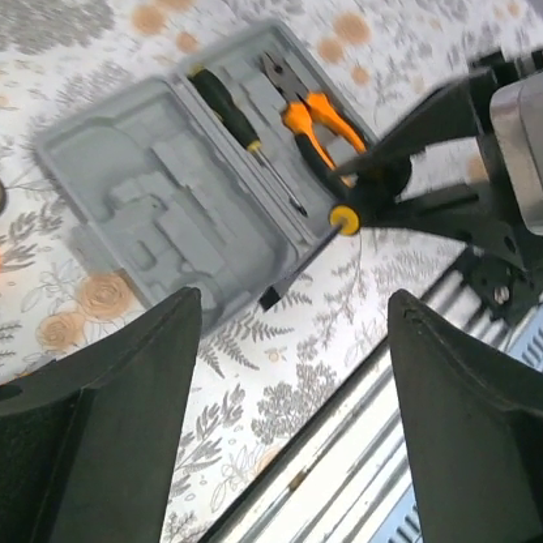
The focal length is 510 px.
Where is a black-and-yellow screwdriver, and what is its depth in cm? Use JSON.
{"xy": [206, 82], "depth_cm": 42.7}
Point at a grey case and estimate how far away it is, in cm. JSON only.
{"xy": [178, 210], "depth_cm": 40.1}
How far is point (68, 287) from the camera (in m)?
0.378
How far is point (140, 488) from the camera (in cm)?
9.7
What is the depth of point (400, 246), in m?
0.477
